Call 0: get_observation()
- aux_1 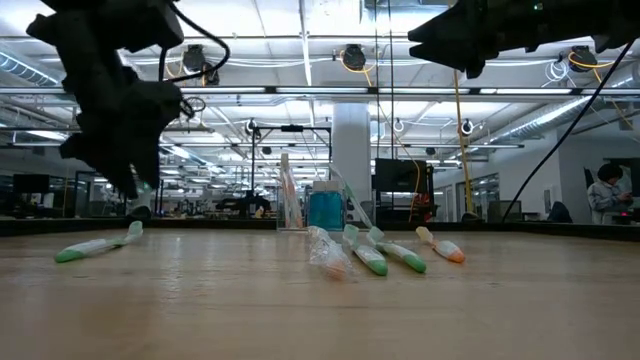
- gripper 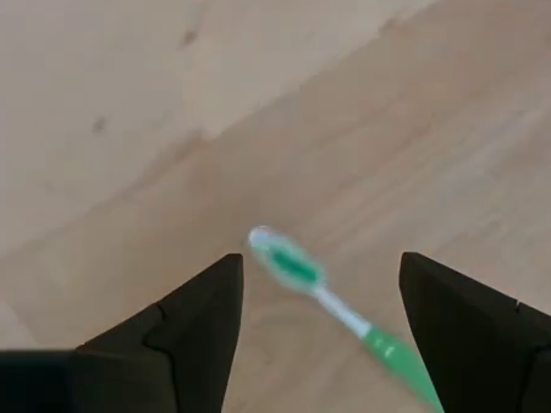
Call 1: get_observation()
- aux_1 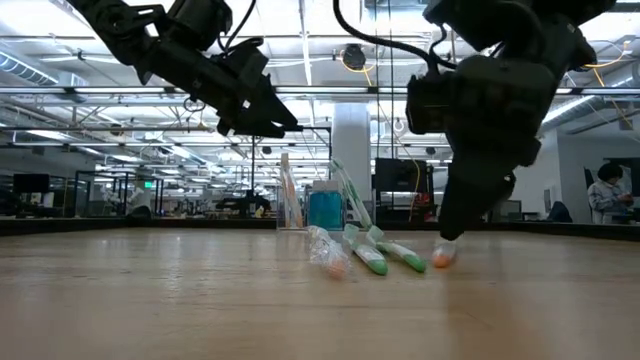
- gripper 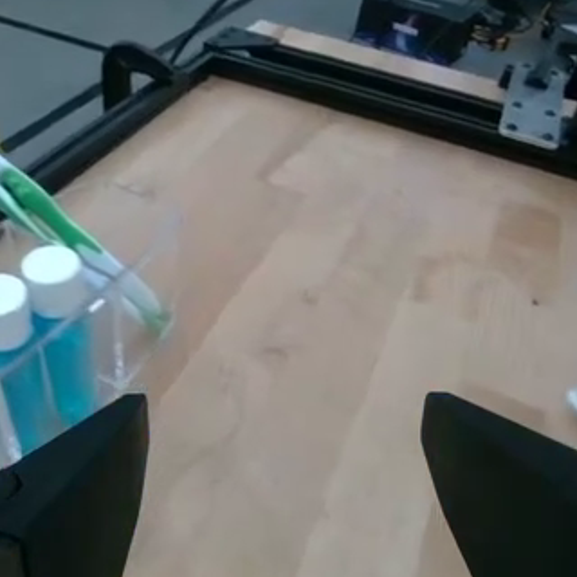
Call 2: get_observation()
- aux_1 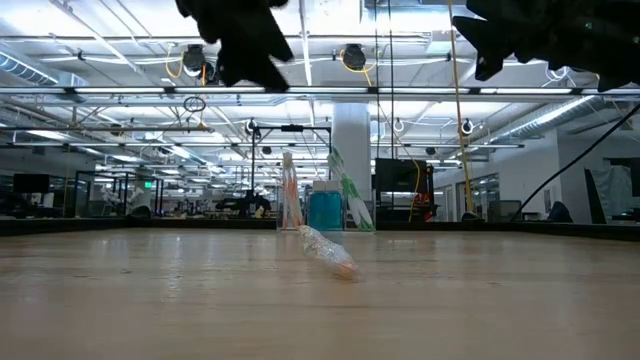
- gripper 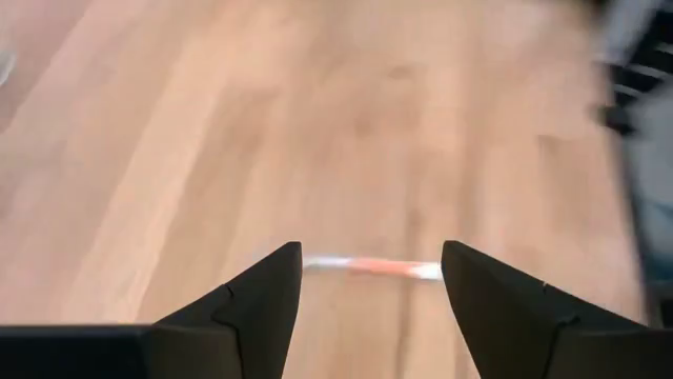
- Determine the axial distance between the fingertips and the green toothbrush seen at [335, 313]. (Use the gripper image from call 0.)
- Roughly 4.4 centimeters.
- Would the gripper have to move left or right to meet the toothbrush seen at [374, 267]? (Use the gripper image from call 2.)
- Right.
